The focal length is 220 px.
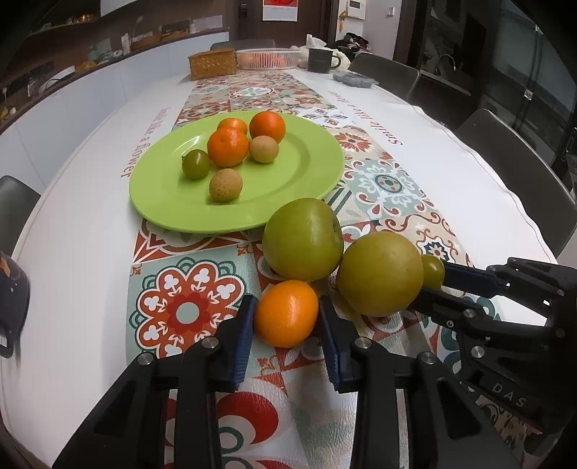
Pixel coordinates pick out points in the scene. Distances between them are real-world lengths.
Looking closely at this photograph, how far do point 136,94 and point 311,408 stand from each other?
39.60 inches

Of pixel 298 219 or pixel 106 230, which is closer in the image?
pixel 298 219

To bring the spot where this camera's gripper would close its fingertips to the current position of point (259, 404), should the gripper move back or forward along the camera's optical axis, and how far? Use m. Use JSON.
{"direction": "back", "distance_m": 0.032}

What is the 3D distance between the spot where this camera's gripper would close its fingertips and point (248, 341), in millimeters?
41

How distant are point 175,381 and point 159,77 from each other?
2000 mm

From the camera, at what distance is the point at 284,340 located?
0.102m

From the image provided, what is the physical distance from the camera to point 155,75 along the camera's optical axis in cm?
112.9

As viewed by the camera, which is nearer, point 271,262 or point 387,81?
point 271,262

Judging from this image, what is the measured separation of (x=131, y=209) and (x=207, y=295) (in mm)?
133

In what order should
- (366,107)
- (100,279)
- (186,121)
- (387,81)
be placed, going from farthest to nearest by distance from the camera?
(387,81) → (366,107) → (186,121) → (100,279)

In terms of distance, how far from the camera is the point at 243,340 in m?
0.086

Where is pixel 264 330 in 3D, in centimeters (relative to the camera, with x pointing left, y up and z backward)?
(1.1, -4.2, -10.3)

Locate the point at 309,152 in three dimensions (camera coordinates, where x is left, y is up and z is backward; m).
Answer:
(-0.025, 0.098, -0.219)

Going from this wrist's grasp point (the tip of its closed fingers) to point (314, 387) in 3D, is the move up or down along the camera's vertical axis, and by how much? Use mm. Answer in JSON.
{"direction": "down", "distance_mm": 45}

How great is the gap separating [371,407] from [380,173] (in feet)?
0.771

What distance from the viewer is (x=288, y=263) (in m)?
0.117

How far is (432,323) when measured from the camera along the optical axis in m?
0.127

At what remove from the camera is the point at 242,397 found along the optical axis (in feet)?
0.331

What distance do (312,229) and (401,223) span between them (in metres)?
0.114

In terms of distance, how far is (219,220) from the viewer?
0.492 ft

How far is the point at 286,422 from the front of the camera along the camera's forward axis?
0.305 ft

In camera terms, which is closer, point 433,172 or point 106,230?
point 106,230

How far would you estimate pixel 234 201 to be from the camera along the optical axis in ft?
0.592

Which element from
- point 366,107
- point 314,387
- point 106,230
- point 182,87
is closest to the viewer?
point 314,387

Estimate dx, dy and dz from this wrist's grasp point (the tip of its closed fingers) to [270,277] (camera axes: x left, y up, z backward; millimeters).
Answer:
(10, 13, -16)

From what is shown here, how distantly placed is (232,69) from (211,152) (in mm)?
645

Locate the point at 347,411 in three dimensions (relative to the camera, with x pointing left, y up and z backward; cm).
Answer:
(-3.5, -9.4, -9.6)
